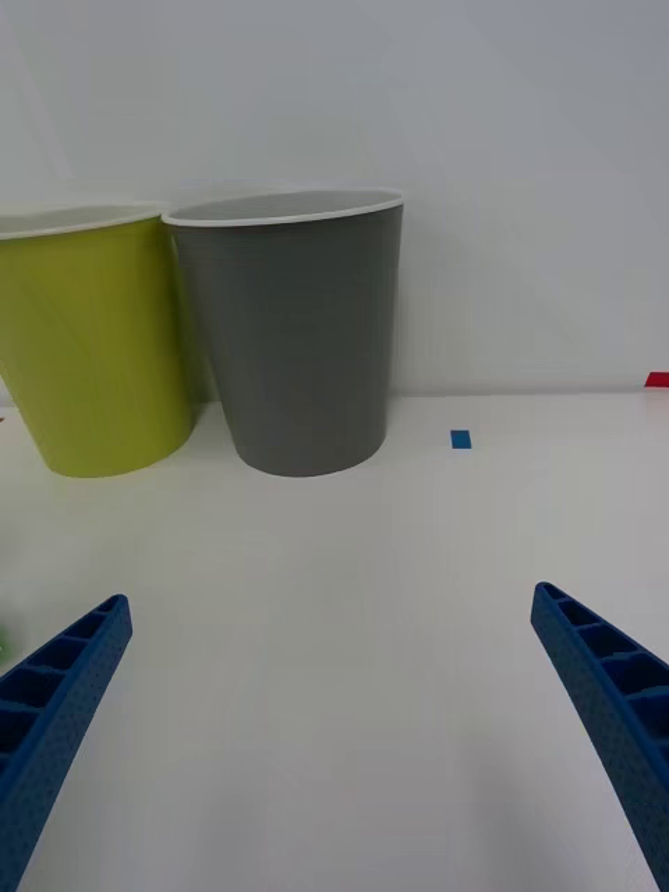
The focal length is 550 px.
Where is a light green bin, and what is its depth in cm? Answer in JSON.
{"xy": [89, 326], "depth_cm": 48.9}
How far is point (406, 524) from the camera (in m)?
0.438
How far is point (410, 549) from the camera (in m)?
0.410
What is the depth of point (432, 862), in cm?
23.5
